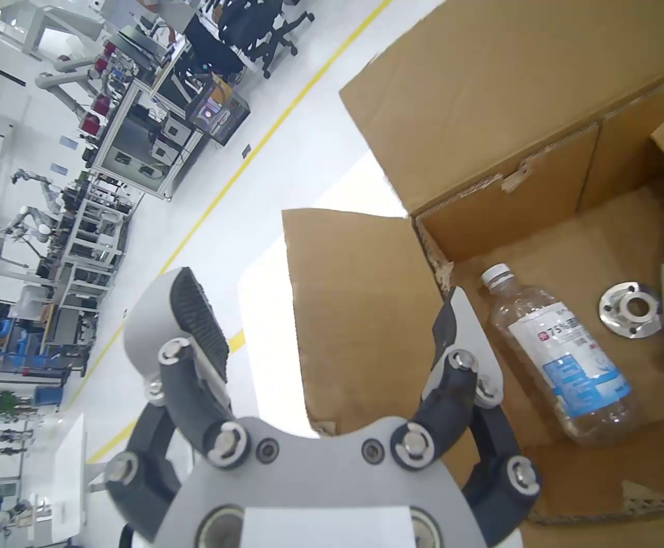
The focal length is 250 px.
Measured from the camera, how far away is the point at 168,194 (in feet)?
10.469

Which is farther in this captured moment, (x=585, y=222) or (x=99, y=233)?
(x=99, y=233)

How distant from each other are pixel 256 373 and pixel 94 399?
4189 millimetres

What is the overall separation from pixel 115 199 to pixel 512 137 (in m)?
5.729

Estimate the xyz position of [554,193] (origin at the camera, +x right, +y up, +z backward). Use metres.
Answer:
(0.228, 0.082, -0.231)

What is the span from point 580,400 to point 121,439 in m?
3.458

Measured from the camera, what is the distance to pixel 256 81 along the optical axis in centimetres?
249.1

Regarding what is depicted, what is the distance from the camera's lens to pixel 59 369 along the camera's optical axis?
370.5 centimetres

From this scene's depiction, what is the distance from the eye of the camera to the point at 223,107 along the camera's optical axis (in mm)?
2303

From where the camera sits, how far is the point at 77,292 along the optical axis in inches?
150.86

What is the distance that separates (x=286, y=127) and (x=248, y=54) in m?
1.143

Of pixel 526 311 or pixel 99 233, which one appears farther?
pixel 99 233

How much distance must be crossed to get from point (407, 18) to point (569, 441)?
2113 mm

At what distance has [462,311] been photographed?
9.9 cm

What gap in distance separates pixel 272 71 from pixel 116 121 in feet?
5.752

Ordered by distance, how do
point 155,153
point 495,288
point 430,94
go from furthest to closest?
point 155,153
point 495,288
point 430,94

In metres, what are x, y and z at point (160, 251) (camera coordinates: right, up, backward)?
(-1.935, 0.295, -2.882)

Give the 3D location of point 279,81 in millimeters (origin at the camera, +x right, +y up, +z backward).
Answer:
(-391, 1755, -2161)

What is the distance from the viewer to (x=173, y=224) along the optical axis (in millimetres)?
2839

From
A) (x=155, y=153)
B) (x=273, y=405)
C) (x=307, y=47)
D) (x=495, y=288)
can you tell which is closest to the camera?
(x=495, y=288)

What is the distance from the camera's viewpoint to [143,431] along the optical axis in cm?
7.2

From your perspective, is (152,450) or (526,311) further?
(526,311)

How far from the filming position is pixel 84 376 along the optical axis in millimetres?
3756
